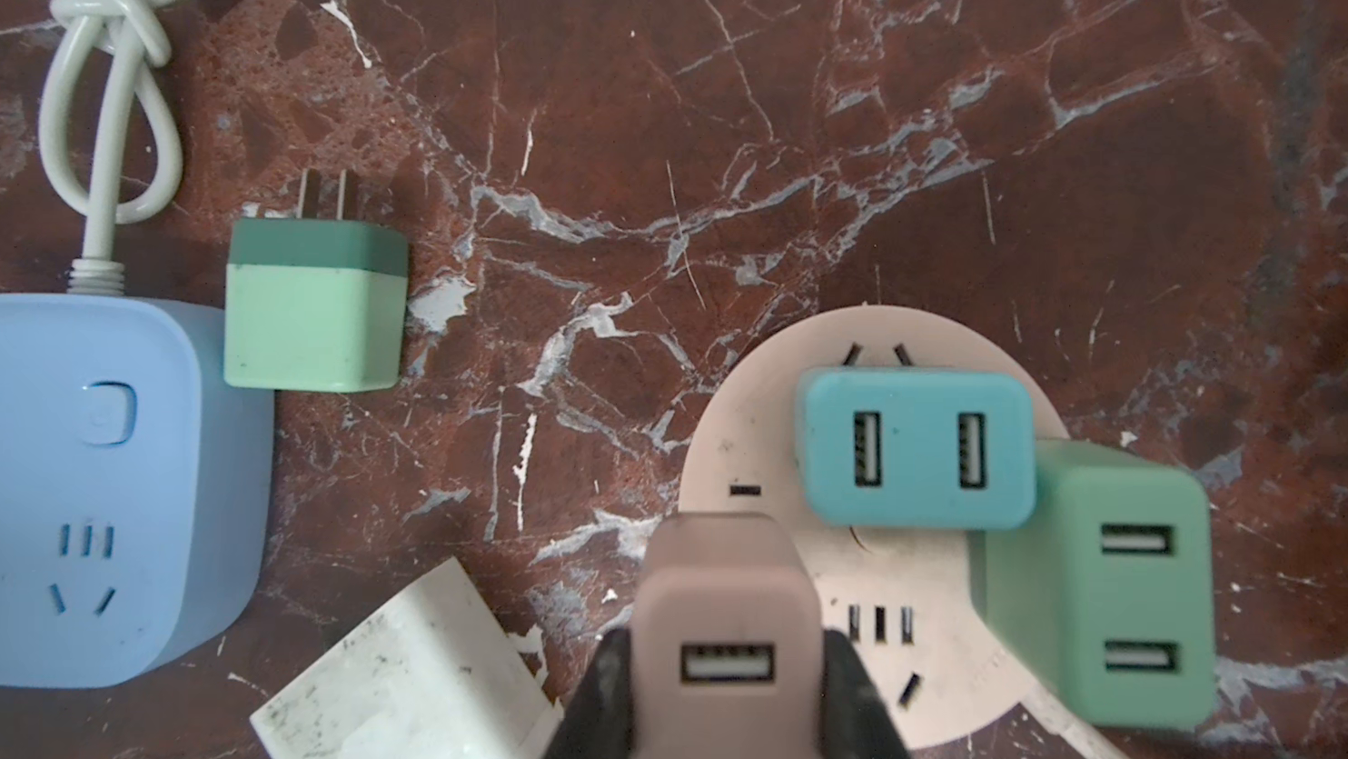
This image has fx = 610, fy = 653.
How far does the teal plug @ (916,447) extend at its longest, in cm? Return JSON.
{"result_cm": 4}
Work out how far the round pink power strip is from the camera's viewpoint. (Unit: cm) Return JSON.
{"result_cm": 16}
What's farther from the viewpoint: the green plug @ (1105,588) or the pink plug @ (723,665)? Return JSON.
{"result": "green plug"}
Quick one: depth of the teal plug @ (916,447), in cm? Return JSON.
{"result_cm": 11}
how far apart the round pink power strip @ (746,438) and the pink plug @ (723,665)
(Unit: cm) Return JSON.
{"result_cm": 8}
